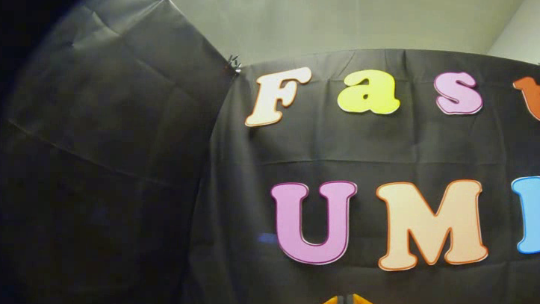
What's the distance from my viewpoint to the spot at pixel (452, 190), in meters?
0.528 meters
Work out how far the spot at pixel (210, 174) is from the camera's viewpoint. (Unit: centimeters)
95.3 centimeters
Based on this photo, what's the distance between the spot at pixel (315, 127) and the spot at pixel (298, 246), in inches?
18.2 inches
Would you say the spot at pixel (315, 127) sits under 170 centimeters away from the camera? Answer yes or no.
yes
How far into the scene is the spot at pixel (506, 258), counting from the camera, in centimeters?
35.5 centimeters
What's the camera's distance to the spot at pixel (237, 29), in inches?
81.3 inches
